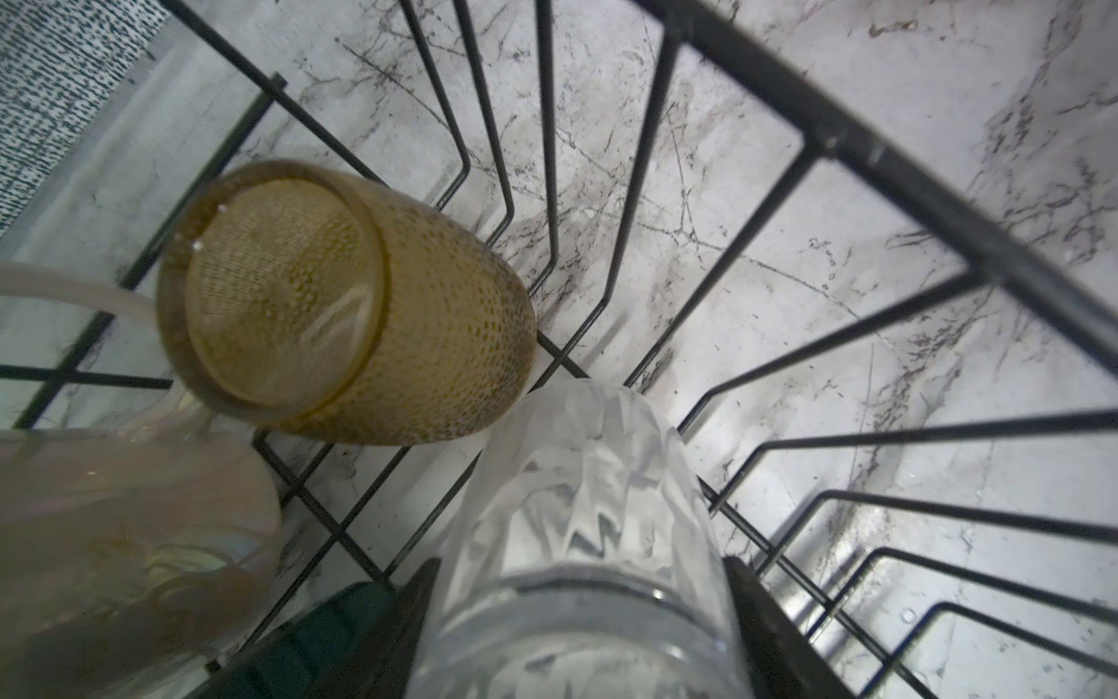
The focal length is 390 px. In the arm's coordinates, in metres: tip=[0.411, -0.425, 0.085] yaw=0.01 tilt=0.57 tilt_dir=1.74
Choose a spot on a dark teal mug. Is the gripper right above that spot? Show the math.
Dark teal mug: at (327, 630)
Where the gripper would land: (586, 503)
Error right in the picture ≈ -0.043 m
Error up in the picture ≈ 0.000 m
Picture right, in the arm's axes = (cos(yaw), sin(yaw)) = (cos(0.01), sin(0.01)) = (1.000, 0.010)
Picture up, in the arm's axes = (-sin(yaw), cos(yaw)) = (-0.010, 1.000)
Move = error right × picture right + error up × picture up = -0.043 × (1.000, 0.010) + 0.000 × (-0.010, 1.000) = (-0.043, 0.000) m
Goal = tip + move = (0.411, -0.425) + (-0.043, 0.000) = (0.368, -0.425) m
Length of the move = √((-0.043)² + 0.000²) = 0.043 m
Lined up (within 0.02 m)? 0.043 ≥ 0.02, so no
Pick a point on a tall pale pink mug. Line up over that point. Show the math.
Tall pale pink mug: at (120, 531)
Where the gripper would land: (586, 503)
Error right in the picture ≈ -0.125 m
Error up in the picture ≈ 0.006 m, ignoring height (the point only appears below the landing spot because of the viewpoint)
Picture right, in the arm's axes = (cos(yaw), sin(yaw)) = (cos(0.01), sin(0.01)) = (1.000, 0.010)
Picture up, in the arm's axes = (-sin(yaw), cos(yaw)) = (-0.010, 1.000)
Move = error right × picture right + error up × picture up = -0.125 × (1.000, 0.010) + 0.006 × (-0.010, 1.000) = (-0.125, 0.005) m
Goal = tip + move = (0.411, -0.425) + (-0.125, 0.005) = (0.286, -0.420) m
Length of the move = √((-0.125)² + 0.005²) = 0.125 m
Lined up already (within 0.02 m)? 0.125 ≥ 0.02, so no
